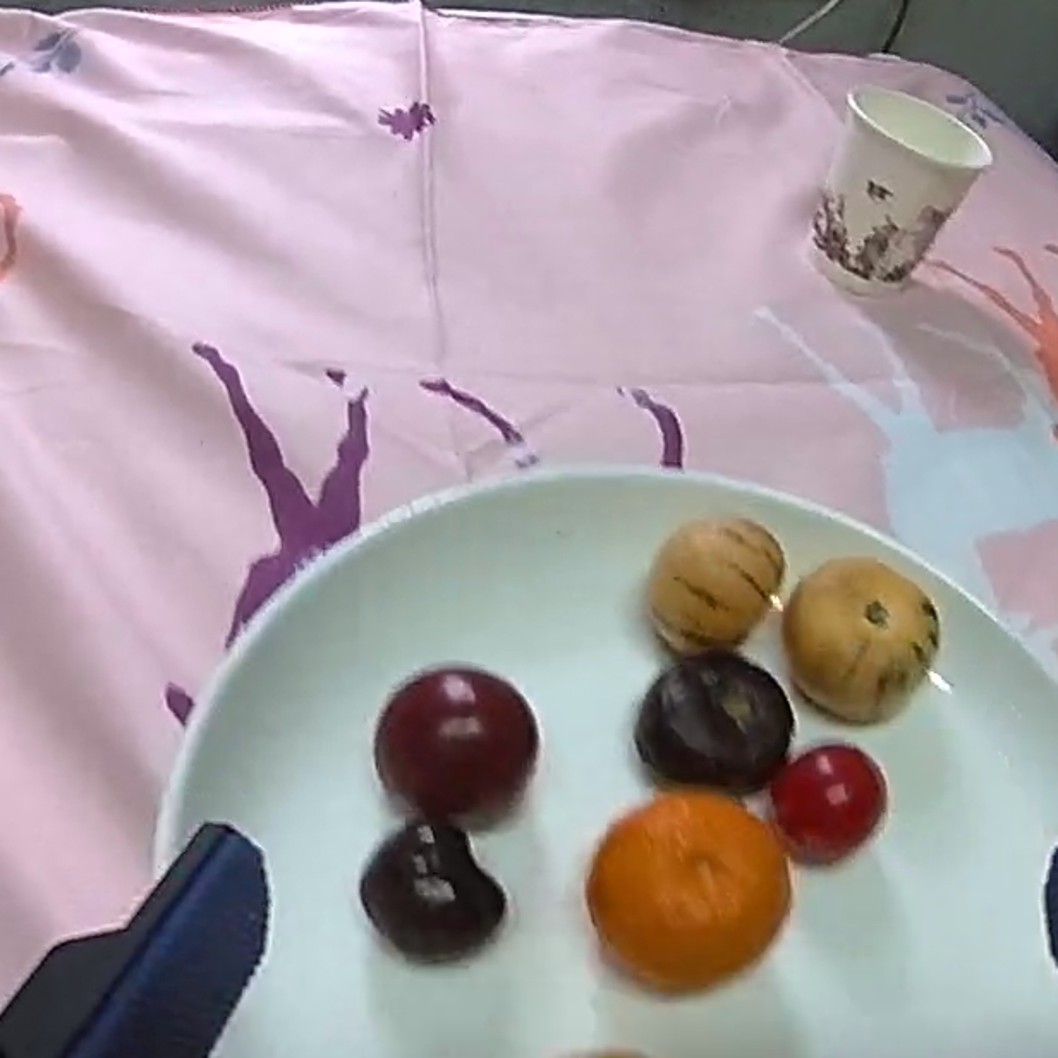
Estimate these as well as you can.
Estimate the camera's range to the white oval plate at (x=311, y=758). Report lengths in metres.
0.247 metres
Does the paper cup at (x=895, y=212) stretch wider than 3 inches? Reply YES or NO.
NO
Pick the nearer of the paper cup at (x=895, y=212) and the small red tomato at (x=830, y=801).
The small red tomato
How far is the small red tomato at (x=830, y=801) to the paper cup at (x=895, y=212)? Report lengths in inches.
11.6 inches
